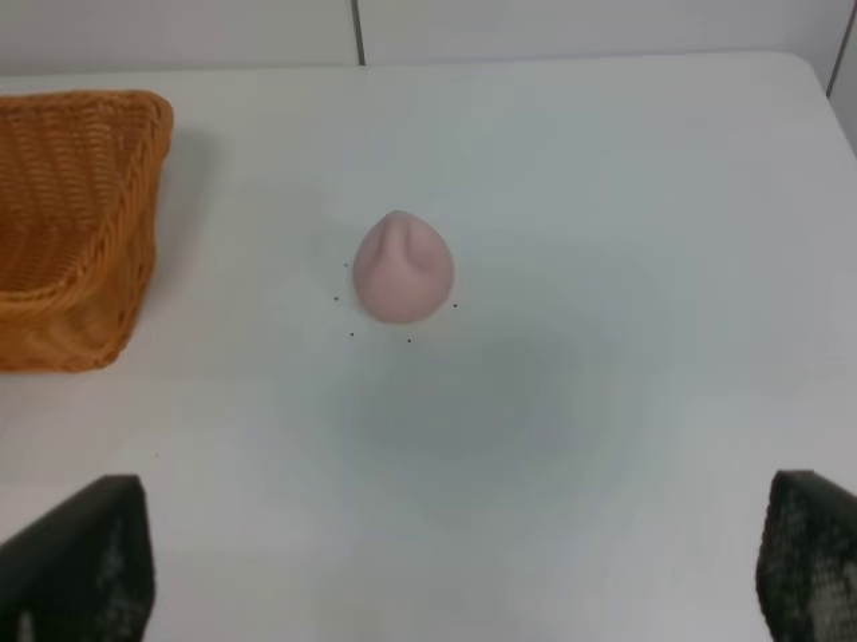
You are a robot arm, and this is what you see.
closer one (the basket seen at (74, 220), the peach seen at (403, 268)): peach
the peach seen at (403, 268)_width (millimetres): 66
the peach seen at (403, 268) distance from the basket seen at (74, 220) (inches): 10.0
